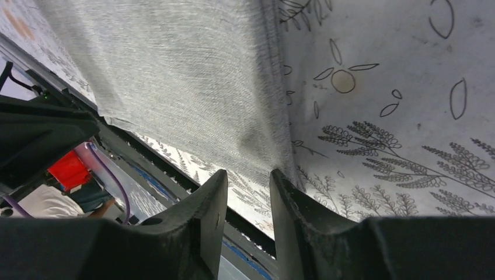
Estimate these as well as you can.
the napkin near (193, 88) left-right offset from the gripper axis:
Left by 3.4 cm.
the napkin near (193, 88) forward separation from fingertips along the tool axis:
4.4 cm.
